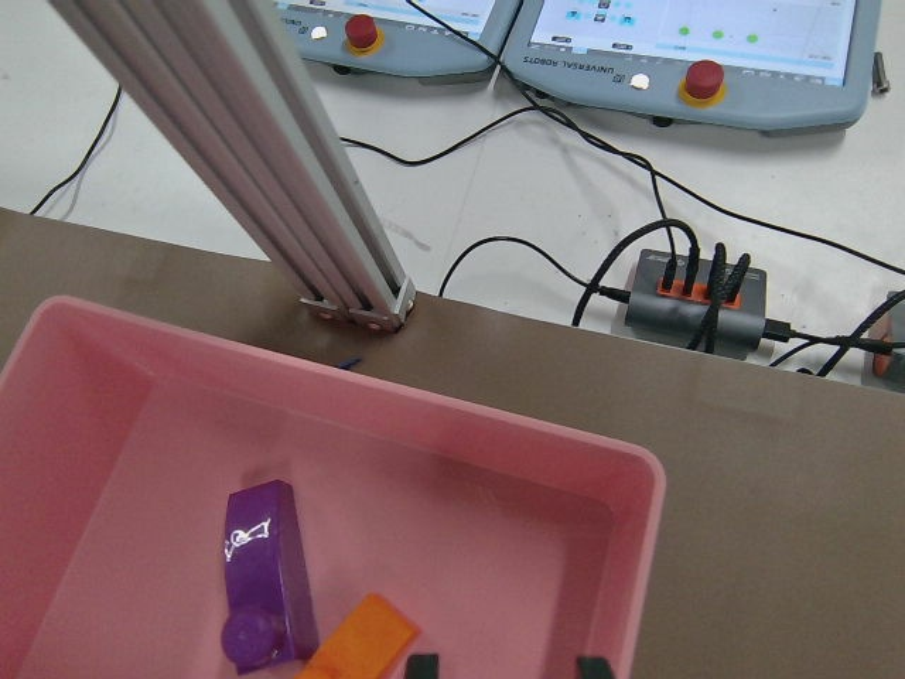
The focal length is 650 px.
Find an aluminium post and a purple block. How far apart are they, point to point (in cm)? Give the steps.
Aluminium post: pixel (241, 140), depth ~ 25.2 cm
Purple block: pixel (267, 580), depth ~ 33.1 cm
Difference across the image ~ 19.9 cm
Depth difference = 33.1 - 25.2 = 7.9 cm
Total distance = sqrt(difference across the image**2 + depth difference**2) = sqrt(19.9**2 + 7.9**2) = 21.4 cm
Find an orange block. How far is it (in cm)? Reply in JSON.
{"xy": [361, 644], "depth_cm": 32.0}
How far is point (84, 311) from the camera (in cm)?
34.1
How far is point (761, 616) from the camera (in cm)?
32.8
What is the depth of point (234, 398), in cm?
41.3
